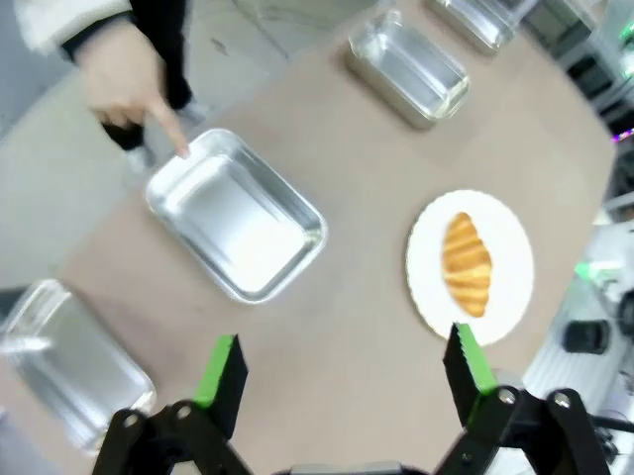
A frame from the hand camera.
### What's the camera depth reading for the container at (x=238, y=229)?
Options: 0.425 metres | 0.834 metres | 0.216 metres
0.425 metres

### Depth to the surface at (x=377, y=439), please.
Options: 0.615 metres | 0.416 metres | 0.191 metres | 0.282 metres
0.416 metres

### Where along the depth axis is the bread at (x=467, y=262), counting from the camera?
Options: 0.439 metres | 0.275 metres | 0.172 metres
0.439 metres

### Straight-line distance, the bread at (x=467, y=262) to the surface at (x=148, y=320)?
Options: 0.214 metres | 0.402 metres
0.402 metres

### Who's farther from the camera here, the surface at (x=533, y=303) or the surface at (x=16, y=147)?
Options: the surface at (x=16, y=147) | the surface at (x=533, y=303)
the surface at (x=16, y=147)

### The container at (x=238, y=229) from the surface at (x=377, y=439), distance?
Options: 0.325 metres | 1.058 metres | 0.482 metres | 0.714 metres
0.325 metres

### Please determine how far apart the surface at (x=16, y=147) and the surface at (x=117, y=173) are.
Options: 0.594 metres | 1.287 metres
0.594 metres

